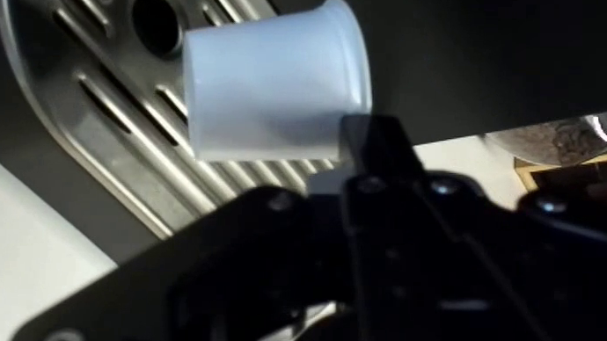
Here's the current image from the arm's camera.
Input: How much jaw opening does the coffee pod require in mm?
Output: 50
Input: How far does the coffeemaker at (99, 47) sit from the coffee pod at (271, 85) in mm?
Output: 61
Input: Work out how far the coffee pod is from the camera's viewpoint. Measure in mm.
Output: 171
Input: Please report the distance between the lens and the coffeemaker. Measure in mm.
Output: 201
